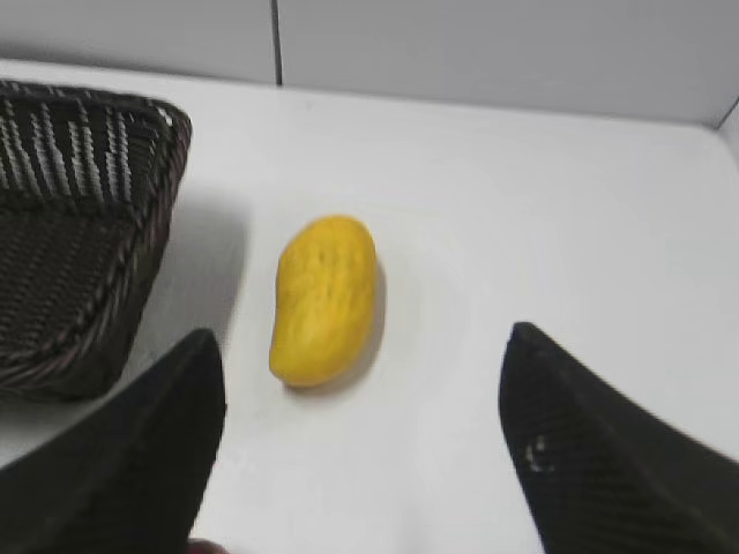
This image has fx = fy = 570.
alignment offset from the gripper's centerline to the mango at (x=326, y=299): left by 2 centimetres, then down by 8 centimetres
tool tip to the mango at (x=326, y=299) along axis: 18 centimetres
